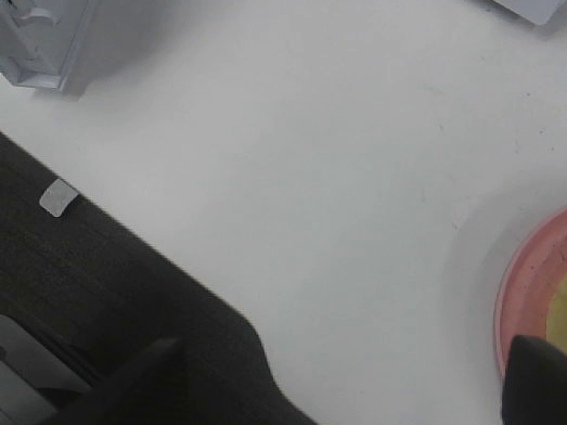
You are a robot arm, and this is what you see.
> How should I move, left or right, to get my gripper in line with the pink plate located at (565, 235)?
Right
> The pink plate located at (565, 235): how far in front of the fingers, along the direction the hand points?
Roughly 23.7 cm
